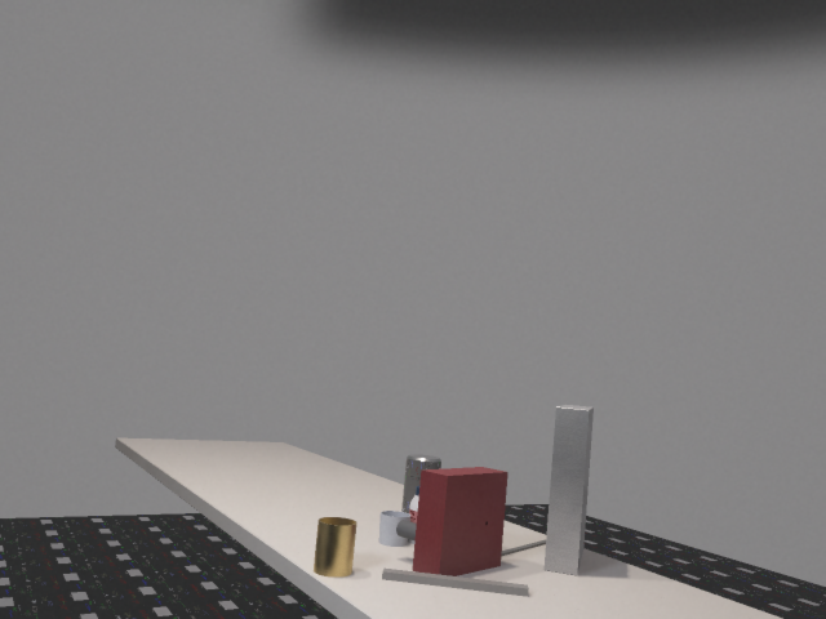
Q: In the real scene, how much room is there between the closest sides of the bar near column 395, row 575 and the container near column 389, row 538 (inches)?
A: 6.4 inches
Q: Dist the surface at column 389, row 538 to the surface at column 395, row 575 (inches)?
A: 7.3 inches
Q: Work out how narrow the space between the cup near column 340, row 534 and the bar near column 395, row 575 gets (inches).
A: 1.7 inches
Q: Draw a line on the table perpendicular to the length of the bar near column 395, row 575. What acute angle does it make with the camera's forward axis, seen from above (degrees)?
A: 4 degrees
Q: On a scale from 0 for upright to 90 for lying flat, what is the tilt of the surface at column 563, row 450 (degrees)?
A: 0 degrees
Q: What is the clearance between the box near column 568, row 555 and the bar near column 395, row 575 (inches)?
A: 5.1 inches
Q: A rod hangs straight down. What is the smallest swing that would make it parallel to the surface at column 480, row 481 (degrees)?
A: 0 degrees
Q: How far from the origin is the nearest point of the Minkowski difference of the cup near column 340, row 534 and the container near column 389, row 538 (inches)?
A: 6.1 inches
